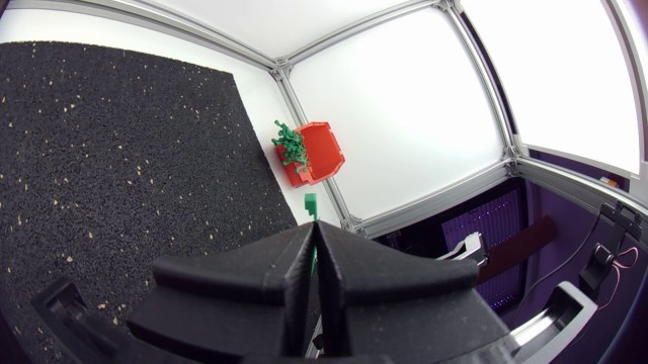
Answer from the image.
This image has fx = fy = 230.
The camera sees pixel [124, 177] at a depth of 18.8 cm.
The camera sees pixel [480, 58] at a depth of 63.1 cm.
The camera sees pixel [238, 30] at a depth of 53.2 cm.
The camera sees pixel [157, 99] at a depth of 26.9 cm.
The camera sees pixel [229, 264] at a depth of 4.5 cm.
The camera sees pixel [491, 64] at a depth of 61.1 cm.
